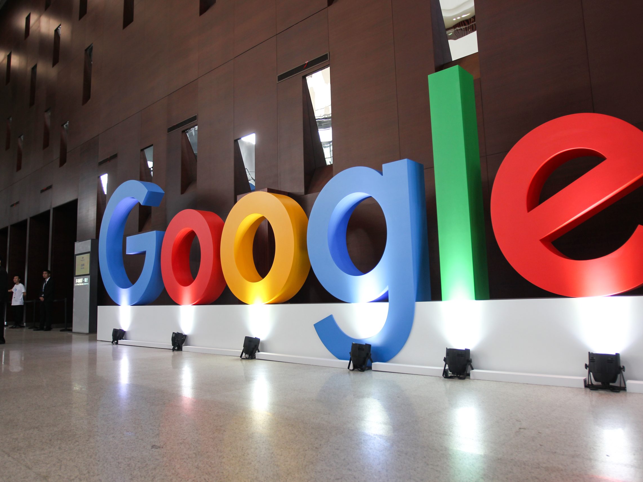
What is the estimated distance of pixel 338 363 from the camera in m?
4.72

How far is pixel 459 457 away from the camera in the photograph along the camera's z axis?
1.99 metres

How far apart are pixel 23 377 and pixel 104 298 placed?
6.81 m

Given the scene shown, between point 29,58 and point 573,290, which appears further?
point 29,58

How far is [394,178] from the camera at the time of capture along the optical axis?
183 inches

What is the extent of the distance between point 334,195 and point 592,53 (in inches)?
118

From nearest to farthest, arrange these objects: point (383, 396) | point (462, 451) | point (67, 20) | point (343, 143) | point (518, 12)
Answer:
point (462, 451)
point (383, 396)
point (518, 12)
point (343, 143)
point (67, 20)

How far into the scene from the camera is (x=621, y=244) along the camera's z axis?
161 inches

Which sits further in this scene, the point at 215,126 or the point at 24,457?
the point at 215,126

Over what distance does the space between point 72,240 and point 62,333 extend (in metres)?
3.97

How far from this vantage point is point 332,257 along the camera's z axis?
16.9 feet

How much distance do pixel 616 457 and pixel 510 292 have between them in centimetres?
287

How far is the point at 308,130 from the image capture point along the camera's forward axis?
6985mm

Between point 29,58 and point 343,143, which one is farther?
point 29,58

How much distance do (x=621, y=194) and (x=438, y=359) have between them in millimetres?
2050

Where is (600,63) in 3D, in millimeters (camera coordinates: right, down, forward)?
(2750, -1752, 4308)

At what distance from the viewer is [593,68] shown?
4.34 meters

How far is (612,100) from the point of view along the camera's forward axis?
423 centimetres

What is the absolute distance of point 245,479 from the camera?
72.8 inches

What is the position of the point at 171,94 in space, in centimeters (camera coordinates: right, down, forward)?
(-313, -308, 942)

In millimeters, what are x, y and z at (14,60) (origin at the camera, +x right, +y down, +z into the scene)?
(-11497, -6783, 16980)

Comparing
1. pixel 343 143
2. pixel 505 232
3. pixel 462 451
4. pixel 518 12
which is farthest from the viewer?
pixel 343 143

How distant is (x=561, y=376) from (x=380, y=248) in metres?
2.84
